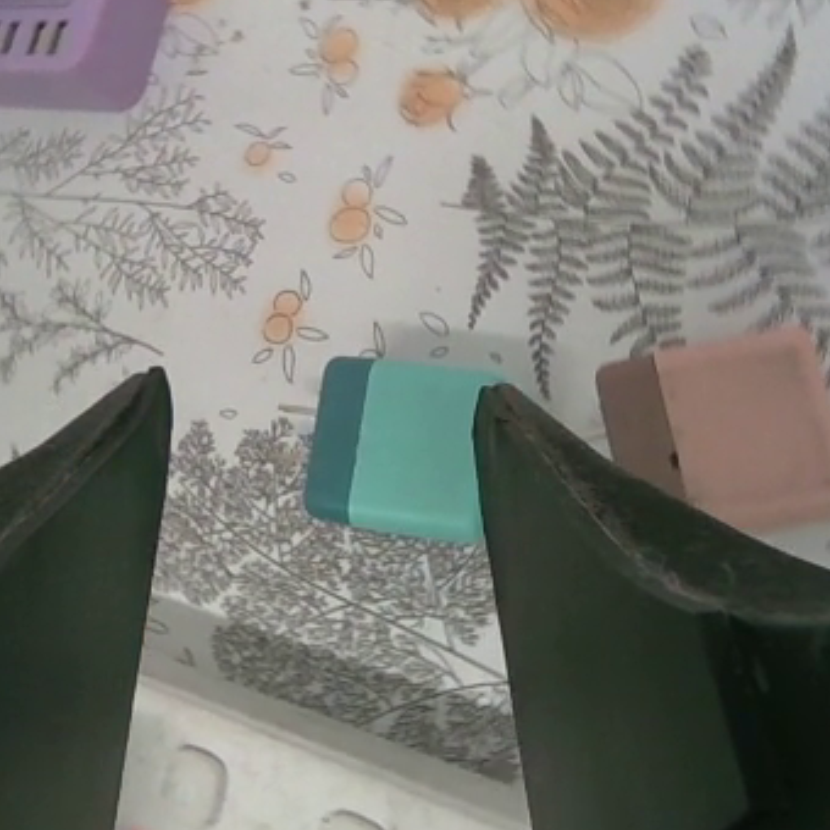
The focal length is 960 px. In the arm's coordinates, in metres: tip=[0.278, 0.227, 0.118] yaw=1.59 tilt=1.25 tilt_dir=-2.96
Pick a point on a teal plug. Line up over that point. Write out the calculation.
Teal plug: pixel (389, 467)
Going straight down, the gripper lands at: (516, 485)
Error right in the image: about -0.022 m
Error up in the image: about 0.002 m
Image right, in the arm's axes = (cos(yaw), sin(yaw)) = (cos(1.59), sin(1.59)) = (-0.019, 1.000)
Image up, in the arm's axes = (-sin(yaw), cos(yaw)) = (-1.000, -0.019)
Move = error right * image right + error up * image up = -0.022 * (-0.019, 1.000) + 0.002 * (-1.000, -0.019) = (-0.002, -0.022) m
Target = tip + move = (0.278, 0.227) + (-0.002, -0.022) = (0.276, 0.205) m
Distance to move = sqrt((-0.002)^2 + (-0.022)^2) = 0.022 m
Lined up to begin with (within 0.02 m)? 0.022 >= 0.02, so no
